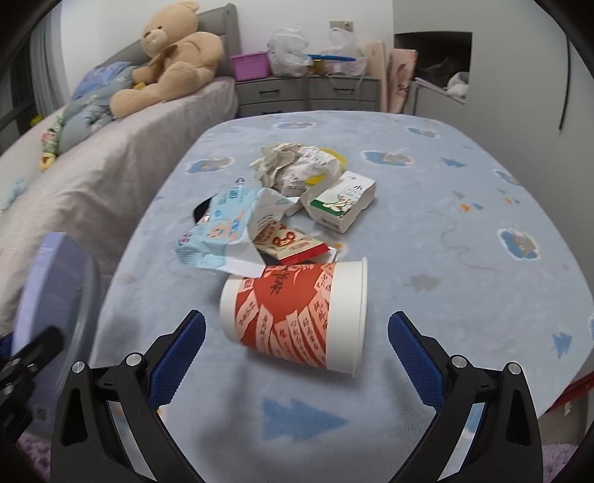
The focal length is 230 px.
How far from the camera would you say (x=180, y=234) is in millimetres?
235

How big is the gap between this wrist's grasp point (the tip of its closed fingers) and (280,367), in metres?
0.049

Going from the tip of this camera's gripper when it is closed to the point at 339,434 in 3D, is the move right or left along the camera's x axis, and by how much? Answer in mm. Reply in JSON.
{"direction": "right", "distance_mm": 26}

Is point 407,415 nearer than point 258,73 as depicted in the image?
Yes

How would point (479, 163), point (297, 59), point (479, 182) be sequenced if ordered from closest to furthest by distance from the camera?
point (479, 182) → point (479, 163) → point (297, 59)

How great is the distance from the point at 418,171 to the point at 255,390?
345mm

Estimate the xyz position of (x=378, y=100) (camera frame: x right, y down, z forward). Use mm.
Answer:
(528, -969, 1189)

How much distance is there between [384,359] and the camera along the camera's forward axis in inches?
5.50

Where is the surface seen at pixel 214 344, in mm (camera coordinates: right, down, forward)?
(-63, 72, 155)

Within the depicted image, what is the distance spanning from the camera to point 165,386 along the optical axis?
6.4cm

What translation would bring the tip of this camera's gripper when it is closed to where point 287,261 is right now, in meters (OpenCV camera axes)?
(-0.008, -0.028, 0.031)

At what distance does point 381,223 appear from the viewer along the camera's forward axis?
229 mm

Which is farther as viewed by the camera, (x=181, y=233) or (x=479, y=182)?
(x=479, y=182)

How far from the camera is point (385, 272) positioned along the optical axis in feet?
0.620

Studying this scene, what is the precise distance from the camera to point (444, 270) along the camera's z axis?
18.3 cm

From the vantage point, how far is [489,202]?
0.248 metres

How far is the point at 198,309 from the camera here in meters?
0.175

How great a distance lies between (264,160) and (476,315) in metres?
0.250

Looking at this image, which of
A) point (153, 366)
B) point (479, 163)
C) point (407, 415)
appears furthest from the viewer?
point (479, 163)

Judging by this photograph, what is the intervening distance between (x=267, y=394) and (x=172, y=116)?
2.896ft

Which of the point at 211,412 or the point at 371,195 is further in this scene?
the point at 371,195

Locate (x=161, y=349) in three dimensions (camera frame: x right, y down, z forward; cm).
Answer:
(-5.4, 4.0, 7.3)

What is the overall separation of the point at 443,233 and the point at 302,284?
19.0 centimetres

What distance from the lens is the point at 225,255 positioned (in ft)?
0.454

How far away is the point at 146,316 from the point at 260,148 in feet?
1.054

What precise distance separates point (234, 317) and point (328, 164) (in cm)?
16.8

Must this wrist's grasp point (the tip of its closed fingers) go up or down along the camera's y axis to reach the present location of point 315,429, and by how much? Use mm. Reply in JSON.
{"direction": "down", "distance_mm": 79}
